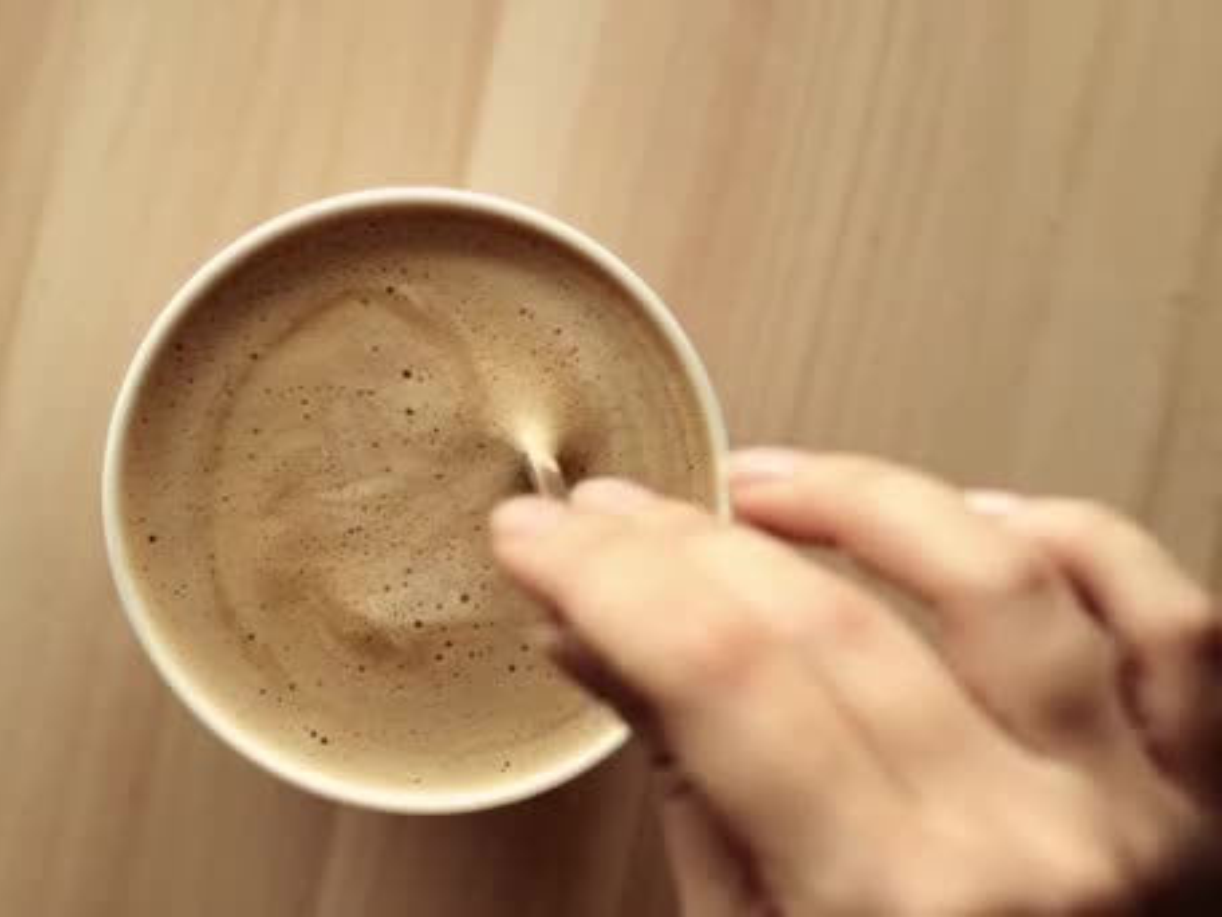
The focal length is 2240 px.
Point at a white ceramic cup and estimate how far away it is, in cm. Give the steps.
Position in the image: (119, 542)
Opposite edges: (317, 789), (430, 189)
Span in pixels = sqrt((430 - 317)^2 + (789 - 189)^2) = 611 px
Real span ≈ 8.4 cm
Depth = focal length * real span / span in pixels = 2240 * 8.4 / 611 = 30.8 cm
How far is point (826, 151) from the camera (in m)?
0.332
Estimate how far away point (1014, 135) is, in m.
0.334
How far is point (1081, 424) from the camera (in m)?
0.334
